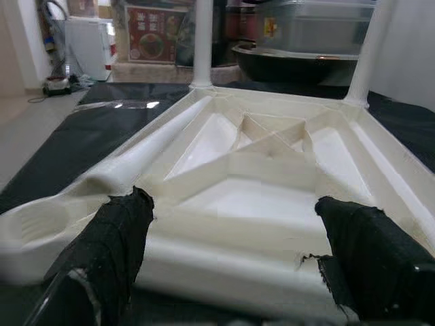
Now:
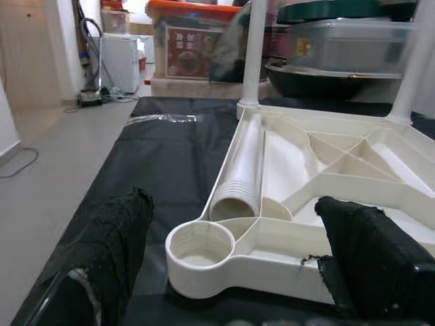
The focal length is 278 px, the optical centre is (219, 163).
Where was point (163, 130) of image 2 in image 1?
[110, 118]
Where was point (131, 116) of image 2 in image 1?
[78, 104]
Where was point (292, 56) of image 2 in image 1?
[261, 37]
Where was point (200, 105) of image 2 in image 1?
[159, 90]
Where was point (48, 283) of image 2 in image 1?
on the gripper
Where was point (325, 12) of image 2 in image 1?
out of view
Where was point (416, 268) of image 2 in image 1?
on the gripper
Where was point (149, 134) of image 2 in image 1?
[94, 122]
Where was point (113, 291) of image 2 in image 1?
on the gripper
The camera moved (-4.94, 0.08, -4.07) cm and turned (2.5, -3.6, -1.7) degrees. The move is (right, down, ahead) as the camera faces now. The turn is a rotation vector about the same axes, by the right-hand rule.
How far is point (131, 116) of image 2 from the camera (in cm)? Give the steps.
Same point in image 1: (78, 104)
Lens distortion: small
Without the rotation = (78, 104) rotated by (-2.5, 3.6, 1.7) degrees = (102, 114)
Parallax in x = 102 − 131 = -29 px
Pixels from centre = 102 − 219 = -117 px
Depth = (focal length × move right − pixels from centre × move ahead) ÷ parallax = (278 × (-4.94) − (-117) × (-4.07)) ÷ (-29) = (-1373.32 − 476.19) ÷ (-29) = -1849.51 ÷ (-29) = 63.8 cm
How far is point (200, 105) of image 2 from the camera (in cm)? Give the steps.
Same point in image 1: (159, 90)
Lens distortion: small
Without the rotation = (159, 90) rotated by (-2.5, 3.6, 1.7) degrees = (180, 102)
Parallax in x = 180 − 200 = -20 px
Pixels from centre = 180 − 219 = -39 px
Depth = (focal length × move right − pixels from centre × move ahead) ÷ parallax = (278 × (-4.94) − (-39) × (-4.07)) ÷ (-20) = (-1373.32 − 158.73) ÷ (-20) = -1532.05 ÷ (-20) = 76.6 cm
